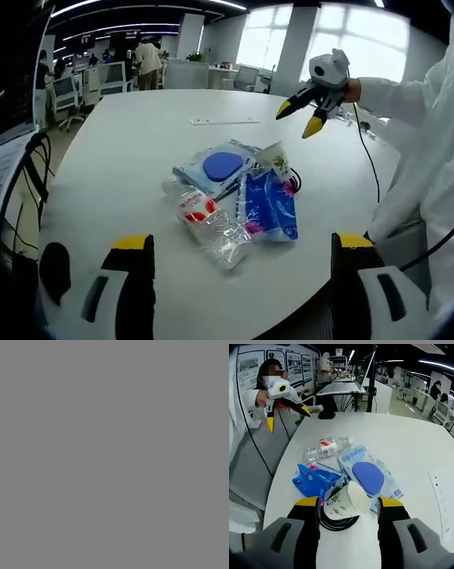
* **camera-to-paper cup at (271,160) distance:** 327mm
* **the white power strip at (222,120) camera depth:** 634mm
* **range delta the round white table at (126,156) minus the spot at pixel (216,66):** -2884mm
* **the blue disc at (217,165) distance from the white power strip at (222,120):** 317mm
